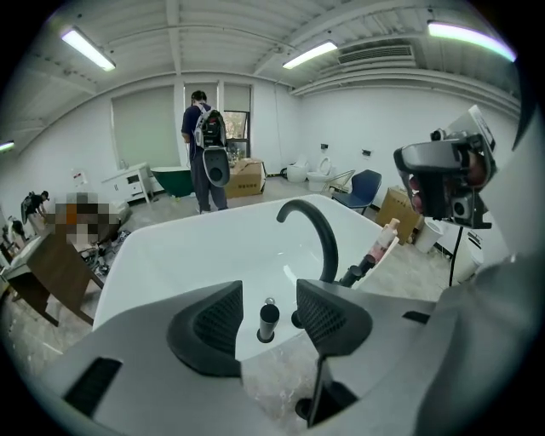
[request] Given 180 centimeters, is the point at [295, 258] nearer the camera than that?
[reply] yes
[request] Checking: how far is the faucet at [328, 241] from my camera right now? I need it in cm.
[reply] 18.0 centimeters
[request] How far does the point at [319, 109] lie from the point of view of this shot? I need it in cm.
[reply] 265.1 centimeters
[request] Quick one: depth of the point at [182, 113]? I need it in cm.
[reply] 202.9 centimeters
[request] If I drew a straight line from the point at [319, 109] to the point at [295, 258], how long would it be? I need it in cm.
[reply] 382.1 centimeters
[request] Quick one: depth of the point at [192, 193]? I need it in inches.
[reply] 95.3 inches
